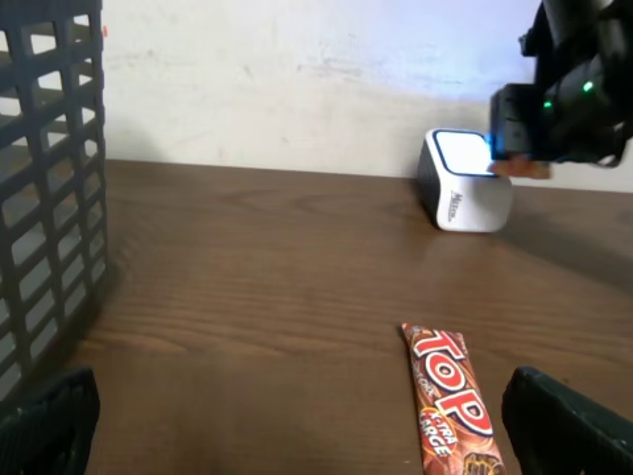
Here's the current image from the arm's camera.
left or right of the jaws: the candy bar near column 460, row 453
right
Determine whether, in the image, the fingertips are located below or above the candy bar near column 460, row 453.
above
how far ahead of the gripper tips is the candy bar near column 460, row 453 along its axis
98 millimetres
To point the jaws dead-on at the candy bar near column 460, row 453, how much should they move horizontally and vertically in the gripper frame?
96 millimetres right, 151 millimetres down
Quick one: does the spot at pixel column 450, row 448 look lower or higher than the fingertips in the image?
lower
